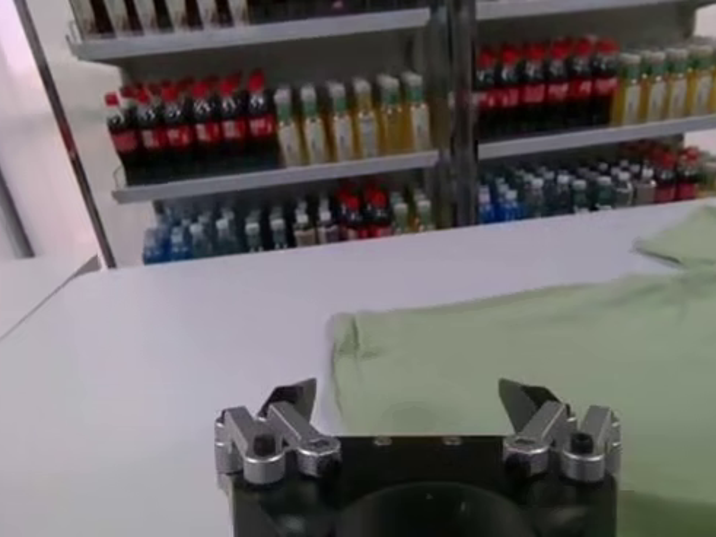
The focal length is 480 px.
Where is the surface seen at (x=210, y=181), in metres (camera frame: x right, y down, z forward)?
(-0.396, -0.233, 1.317)

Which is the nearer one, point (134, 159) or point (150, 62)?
point (134, 159)

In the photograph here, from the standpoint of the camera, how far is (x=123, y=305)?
483 millimetres

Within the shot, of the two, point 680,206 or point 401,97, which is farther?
point 401,97

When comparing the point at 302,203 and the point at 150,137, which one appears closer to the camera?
the point at 150,137

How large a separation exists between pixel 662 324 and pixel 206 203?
4.750ft

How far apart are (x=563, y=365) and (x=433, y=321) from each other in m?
0.109

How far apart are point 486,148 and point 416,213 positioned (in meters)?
0.279

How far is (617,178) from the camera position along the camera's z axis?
143.6cm

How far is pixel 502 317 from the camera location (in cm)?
39.0

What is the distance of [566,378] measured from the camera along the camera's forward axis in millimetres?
313

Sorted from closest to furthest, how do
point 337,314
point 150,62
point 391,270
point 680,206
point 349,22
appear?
point 337,314, point 391,270, point 680,206, point 349,22, point 150,62

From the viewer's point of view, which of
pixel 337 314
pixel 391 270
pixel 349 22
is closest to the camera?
pixel 337 314

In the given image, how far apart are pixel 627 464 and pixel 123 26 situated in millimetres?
1402

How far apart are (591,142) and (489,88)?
1.136 feet

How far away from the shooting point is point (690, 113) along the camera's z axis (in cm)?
137.6

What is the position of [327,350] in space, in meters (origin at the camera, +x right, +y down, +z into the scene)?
(-0.024, 0.064, 0.375)

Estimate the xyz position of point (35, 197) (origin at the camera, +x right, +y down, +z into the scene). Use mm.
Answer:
(-1350, -295, 2062)

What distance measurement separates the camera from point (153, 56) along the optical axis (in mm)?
1500

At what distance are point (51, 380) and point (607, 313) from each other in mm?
442

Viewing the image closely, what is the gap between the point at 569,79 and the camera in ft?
4.366

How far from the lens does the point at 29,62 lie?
6.155ft

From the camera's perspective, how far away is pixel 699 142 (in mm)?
1659
